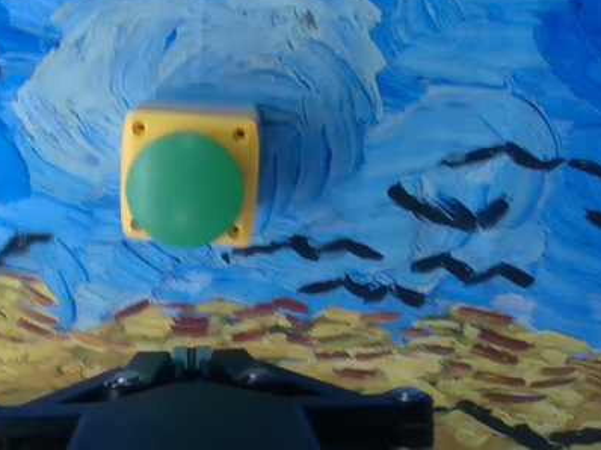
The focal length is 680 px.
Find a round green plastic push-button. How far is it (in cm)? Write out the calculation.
Pixel: (184, 178)
Edges: (126, 190), (242, 190)
Span in the image = 242 - 126 = 116 px
Actual span ≈ 5.9 cm
Distance from the camera = focal length × actual span / span in the image = 680 × 5.9 / 116 = 34.6 cm
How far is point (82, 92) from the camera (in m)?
0.423
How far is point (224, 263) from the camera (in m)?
0.438
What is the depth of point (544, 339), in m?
0.430
